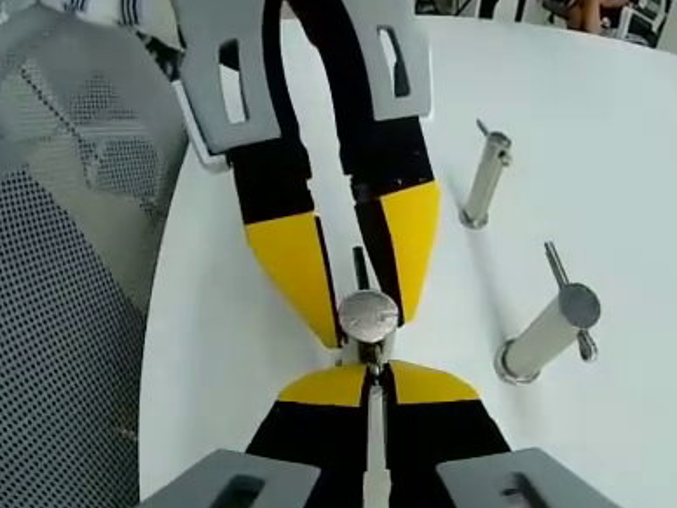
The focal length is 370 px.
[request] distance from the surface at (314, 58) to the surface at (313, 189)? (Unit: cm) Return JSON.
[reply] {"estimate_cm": 20.2}
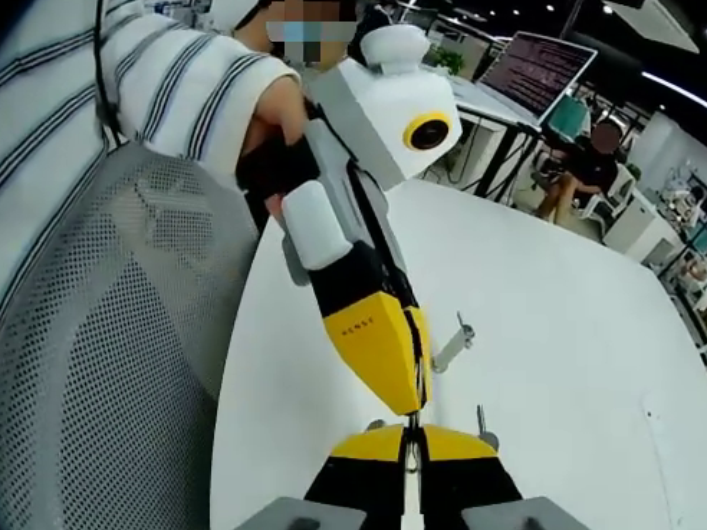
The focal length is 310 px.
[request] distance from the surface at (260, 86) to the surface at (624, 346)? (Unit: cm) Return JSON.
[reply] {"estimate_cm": 61.1}
